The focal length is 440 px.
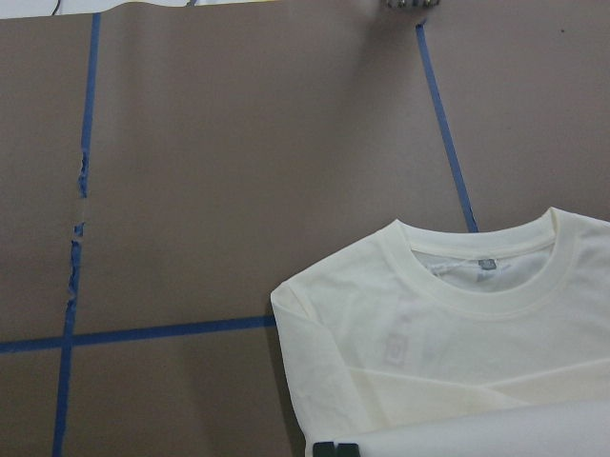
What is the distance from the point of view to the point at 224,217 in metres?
0.454

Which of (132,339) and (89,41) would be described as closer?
(132,339)

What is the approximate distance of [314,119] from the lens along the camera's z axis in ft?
1.638

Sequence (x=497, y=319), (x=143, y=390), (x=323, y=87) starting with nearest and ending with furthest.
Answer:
(x=143, y=390) → (x=497, y=319) → (x=323, y=87)

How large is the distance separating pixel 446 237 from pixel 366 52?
0.250m

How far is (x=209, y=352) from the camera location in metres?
0.404

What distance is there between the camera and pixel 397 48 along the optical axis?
0.541 metres

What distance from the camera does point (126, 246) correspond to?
1.447 ft

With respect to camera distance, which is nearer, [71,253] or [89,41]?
[71,253]

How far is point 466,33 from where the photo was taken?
0.552m

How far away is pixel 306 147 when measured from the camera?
485 millimetres

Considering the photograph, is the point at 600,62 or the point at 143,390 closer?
the point at 143,390

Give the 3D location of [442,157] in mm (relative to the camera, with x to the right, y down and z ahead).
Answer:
(150, -80, 485)

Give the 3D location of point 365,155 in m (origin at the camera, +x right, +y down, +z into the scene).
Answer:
(0.065, -0.082, 0.483)

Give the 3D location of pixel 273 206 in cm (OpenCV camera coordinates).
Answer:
(-3.4, -2.6, 45.9)

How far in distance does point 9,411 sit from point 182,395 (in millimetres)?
149

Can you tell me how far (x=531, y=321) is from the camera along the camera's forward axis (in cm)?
41.6

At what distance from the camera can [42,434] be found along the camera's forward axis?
1.230 ft

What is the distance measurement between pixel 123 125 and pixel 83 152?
0.052 metres

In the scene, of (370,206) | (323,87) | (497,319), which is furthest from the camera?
(323,87)

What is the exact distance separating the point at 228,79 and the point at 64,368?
1.144 feet

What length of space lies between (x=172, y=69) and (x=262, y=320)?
31.6 cm

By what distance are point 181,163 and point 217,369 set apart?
220mm
